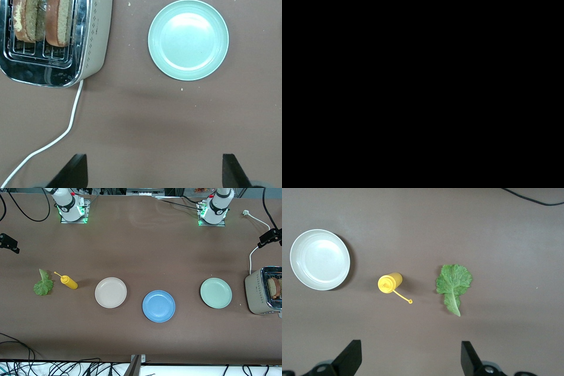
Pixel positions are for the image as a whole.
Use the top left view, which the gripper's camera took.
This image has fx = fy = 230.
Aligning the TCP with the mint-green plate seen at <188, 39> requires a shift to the right.
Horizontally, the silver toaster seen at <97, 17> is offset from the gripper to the left.
